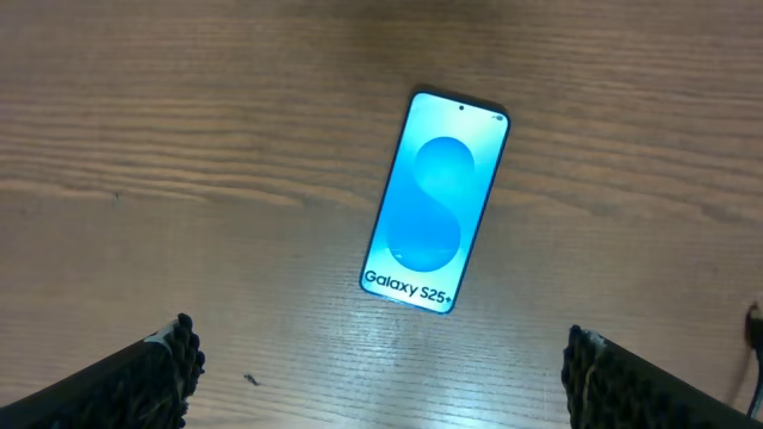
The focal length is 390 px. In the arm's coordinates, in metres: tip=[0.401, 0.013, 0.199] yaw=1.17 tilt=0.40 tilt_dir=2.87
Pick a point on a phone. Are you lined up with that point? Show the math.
Phone: at (457, 125)
Where the gripper would land: (397, 244)
Error right in the picture ≈ 0.042 m
Error up in the picture ≈ 0.088 m
Picture right, in the arm's axes = (cos(yaw), sin(yaw)) = (cos(1.17), sin(1.17)) = (0.390, 0.921)
Picture up, in the arm's axes = (-sin(yaw), cos(yaw)) = (-0.921, 0.390)
Move = error right × picture right + error up × picture up = 0.042 × (0.390, 0.921) + 0.088 × (-0.921, 0.390) = (-0.065, 0.073) m
Target = tip + move = (0.401, 0.013) + (-0.065, 0.073) = (0.336, 0.086) m
Distance to move = √((-0.065)² + 0.073²) = 0.098 m
Lined up (within 0.02 m)? 0.098 ≥ 0.02, so no
